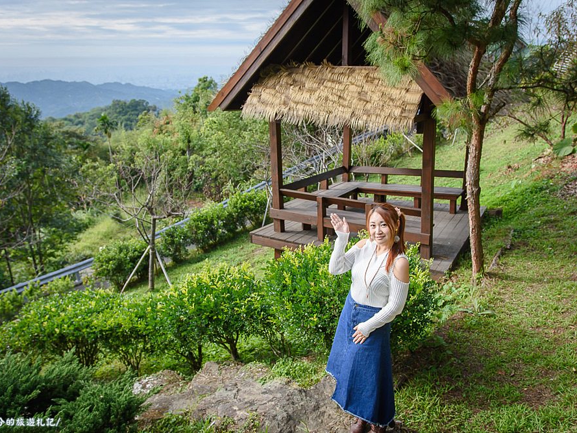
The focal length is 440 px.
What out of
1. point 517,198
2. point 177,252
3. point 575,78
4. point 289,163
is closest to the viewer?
point 575,78

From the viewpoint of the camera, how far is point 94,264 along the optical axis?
34.6ft

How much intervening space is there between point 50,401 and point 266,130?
12324mm

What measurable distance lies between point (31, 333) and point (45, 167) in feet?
44.5

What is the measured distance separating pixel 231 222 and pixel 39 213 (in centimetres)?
855

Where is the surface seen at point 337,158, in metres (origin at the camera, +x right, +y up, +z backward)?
(1.47, 1.74, -13.11)

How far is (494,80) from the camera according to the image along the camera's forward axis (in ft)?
16.3

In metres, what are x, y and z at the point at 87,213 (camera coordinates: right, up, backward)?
(-9.55, 0.13, -20.84)

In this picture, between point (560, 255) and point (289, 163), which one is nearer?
point (560, 255)

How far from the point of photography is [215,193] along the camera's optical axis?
21346 mm

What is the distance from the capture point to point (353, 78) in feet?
19.8

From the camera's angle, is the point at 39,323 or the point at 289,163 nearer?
the point at 39,323

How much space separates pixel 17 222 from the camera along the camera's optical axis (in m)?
15.3

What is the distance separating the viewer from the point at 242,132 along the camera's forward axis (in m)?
15.3

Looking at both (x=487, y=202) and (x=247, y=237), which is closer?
(x=487, y=202)

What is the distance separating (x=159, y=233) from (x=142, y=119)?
25108mm

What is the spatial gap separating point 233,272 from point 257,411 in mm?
1791

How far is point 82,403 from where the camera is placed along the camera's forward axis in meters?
3.02

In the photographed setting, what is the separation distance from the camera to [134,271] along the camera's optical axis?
10244 mm

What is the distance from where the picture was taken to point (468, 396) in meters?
3.46

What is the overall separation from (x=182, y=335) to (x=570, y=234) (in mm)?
5837

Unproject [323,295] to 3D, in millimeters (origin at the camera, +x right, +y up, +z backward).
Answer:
(304, -685, -3761)

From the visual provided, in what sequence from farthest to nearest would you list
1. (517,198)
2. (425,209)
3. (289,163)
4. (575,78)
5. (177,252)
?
(289,163) > (177,252) > (517,198) > (425,209) > (575,78)
